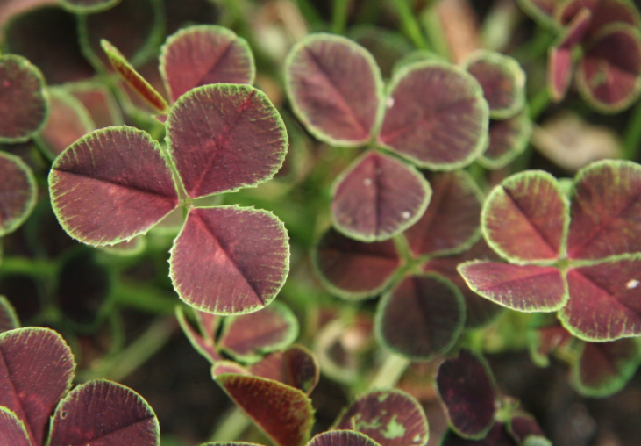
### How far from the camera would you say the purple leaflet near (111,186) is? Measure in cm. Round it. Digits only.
10

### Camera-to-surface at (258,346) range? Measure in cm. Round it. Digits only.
12

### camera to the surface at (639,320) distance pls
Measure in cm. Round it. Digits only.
10

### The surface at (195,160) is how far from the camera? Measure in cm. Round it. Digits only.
10

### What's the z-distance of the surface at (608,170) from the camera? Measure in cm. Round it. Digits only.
11

